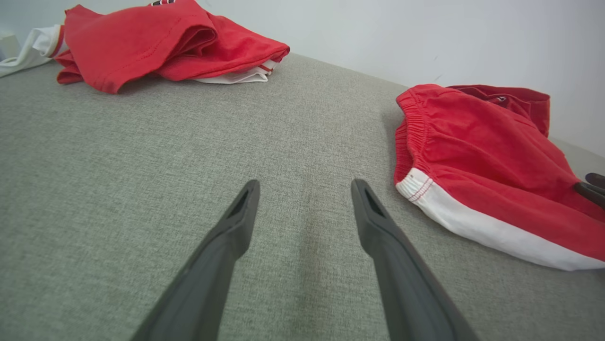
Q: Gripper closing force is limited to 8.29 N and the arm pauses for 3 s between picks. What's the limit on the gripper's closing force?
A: The gripper's closing force is limited to 8.29 N.
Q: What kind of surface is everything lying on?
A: A grey, fabric-like flat surface
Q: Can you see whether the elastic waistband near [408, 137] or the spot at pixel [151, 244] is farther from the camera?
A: The elastic waistband near [408, 137]
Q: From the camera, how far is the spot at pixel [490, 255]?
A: Approx. 16.1 centimeters
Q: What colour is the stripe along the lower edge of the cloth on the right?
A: The stripe is white.
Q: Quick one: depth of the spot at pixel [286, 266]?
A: Approx. 13.0 centimeters
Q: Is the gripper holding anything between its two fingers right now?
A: No, there is nothing between the gripper's fingers.
